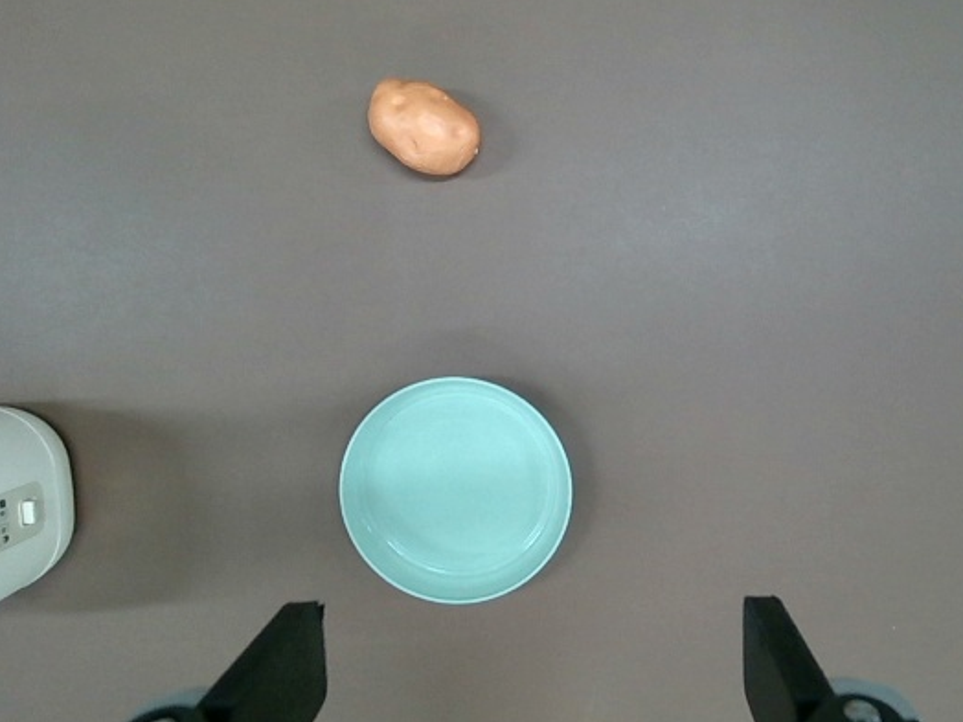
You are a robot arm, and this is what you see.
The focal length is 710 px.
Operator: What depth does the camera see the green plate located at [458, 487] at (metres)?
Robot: roughly 0.622 metres
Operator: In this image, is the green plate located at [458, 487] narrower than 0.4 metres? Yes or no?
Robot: yes
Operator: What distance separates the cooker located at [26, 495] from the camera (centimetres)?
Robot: roughly 55.3 centimetres
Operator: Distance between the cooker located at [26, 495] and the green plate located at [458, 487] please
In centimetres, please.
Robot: roughly 33.7 centimetres
